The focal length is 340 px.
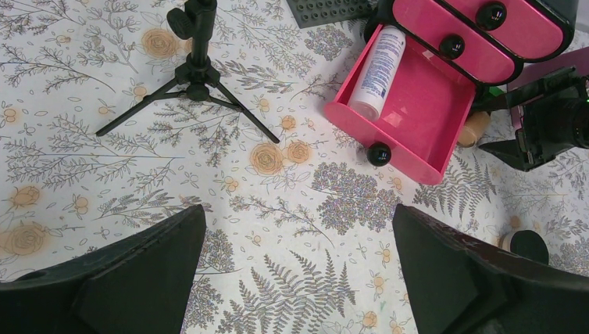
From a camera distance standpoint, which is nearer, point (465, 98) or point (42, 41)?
point (42, 41)

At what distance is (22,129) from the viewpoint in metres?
0.327

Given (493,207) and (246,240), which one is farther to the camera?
(493,207)

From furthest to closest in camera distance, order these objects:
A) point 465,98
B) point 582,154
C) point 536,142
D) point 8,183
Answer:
point 582,154
point 465,98
point 536,142
point 8,183

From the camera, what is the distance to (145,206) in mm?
343

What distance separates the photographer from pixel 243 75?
418mm

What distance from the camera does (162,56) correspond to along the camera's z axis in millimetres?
392

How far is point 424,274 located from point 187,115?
1.083 ft

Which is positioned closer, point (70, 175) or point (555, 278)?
point (555, 278)

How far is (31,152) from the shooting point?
1.065 feet

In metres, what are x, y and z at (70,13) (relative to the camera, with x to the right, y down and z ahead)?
(-0.245, -0.167, 0.372)

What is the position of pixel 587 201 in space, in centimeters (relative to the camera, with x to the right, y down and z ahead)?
(50.6, 5.9, 55.9)

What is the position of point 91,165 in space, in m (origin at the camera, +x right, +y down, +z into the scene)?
(-0.202, -0.001, 0.337)

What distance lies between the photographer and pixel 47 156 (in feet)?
1.074

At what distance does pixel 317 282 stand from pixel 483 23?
340mm

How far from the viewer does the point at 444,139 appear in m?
0.461

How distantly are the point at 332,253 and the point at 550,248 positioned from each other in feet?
1.215

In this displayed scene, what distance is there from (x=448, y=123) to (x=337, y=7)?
0.234 m

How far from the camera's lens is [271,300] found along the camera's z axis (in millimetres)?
355

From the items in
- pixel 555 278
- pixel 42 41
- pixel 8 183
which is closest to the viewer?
pixel 555 278

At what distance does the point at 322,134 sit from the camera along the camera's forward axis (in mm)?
430

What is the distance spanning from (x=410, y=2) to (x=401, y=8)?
0.015 metres

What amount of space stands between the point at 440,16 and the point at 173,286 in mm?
420
